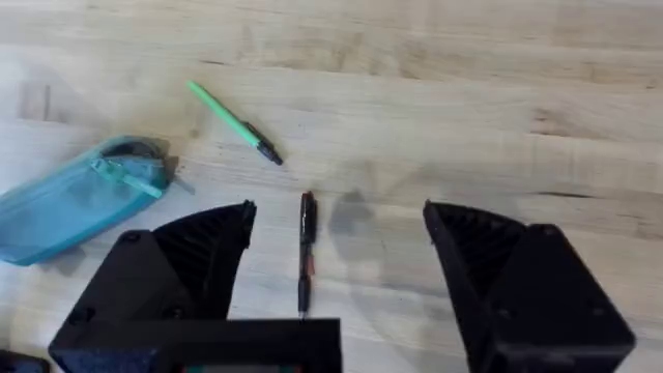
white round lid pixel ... White round lid not visible
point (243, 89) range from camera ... 43.5 cm
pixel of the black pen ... (306, 249)
